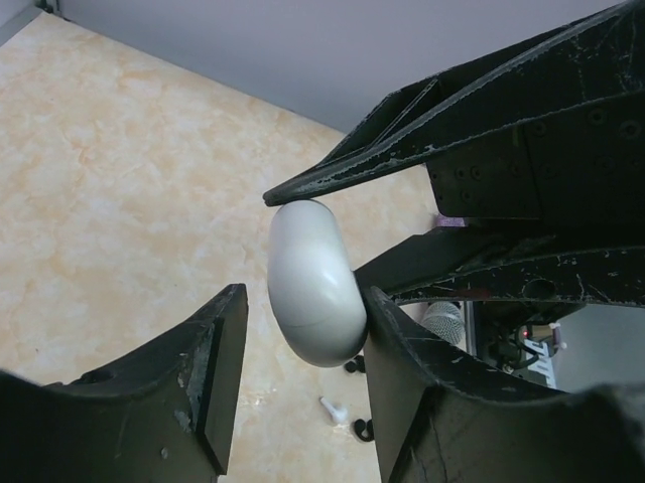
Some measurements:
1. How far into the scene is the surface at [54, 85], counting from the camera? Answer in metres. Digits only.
0.554
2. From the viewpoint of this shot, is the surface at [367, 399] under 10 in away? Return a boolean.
false
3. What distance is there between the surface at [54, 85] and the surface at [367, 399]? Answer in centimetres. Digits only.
56.0
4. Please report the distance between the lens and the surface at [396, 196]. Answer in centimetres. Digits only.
68.3
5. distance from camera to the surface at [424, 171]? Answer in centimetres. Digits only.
74.7
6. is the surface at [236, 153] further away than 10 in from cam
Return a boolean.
true
